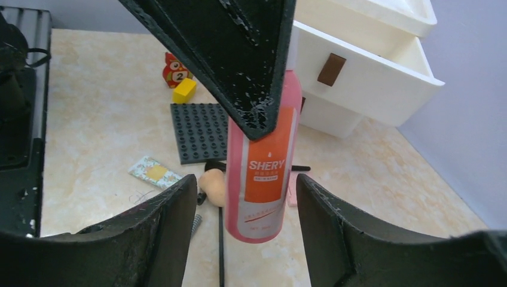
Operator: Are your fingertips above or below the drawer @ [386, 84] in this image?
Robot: In the image, the fingertips are below the drawer @ [386, 84].
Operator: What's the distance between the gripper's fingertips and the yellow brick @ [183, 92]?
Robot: roughly 36 centimetres
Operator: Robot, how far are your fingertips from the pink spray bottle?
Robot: Around 4 centimetres, I'd say.
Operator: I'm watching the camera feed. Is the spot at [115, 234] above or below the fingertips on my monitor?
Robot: The spot at [115, 234] appears below the fingertips in the photo.
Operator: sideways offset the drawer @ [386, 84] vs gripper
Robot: My estimate is 17 centimetres right.
